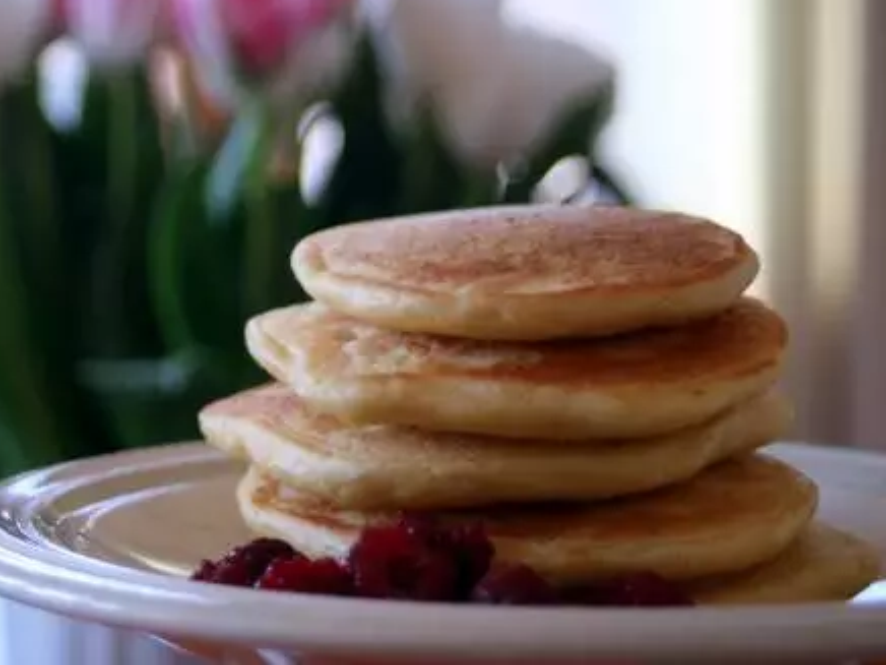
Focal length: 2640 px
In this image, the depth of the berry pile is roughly 43.6 cm.
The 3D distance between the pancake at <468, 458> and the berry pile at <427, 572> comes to 4.0 cm.
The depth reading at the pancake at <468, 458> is 47.1 cm.
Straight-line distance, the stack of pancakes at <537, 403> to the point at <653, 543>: 3.3 cm.
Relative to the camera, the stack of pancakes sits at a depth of 46.2 cm.
